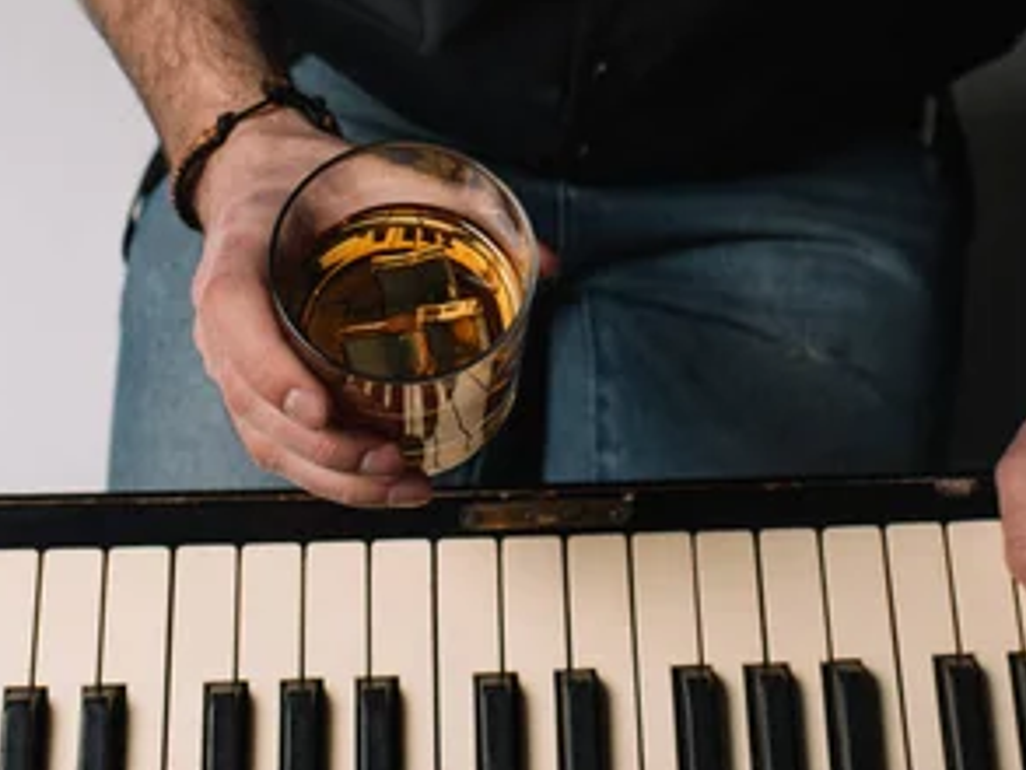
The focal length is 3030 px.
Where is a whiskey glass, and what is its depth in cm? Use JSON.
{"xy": [407, 292], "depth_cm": 103.1}
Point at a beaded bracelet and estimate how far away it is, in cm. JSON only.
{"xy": [229, 124], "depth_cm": 114.0}
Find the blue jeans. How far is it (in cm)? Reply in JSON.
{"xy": [642, 327], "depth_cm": 131.6}
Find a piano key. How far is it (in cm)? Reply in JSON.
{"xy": [141, 729], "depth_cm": 104.8}
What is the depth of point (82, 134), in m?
1.624
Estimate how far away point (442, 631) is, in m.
1.067
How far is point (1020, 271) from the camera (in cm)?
158.7
